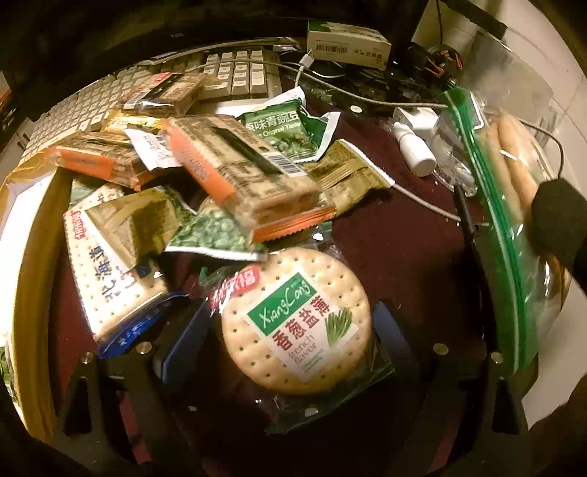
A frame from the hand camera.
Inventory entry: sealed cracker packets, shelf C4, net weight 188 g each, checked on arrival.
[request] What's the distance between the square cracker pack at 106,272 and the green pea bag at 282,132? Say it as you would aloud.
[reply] fifteen centimetres
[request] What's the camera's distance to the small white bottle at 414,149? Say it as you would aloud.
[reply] fifteen centimetres
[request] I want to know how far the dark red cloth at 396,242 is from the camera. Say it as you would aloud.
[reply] fourteen centimetres
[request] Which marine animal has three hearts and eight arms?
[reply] The octopus
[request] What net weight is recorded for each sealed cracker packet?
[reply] The recorded net weight is 188 g each.
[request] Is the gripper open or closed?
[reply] Open
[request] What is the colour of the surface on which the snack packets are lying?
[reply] Dark red or maroon
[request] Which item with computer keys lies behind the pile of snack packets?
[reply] A keyboard
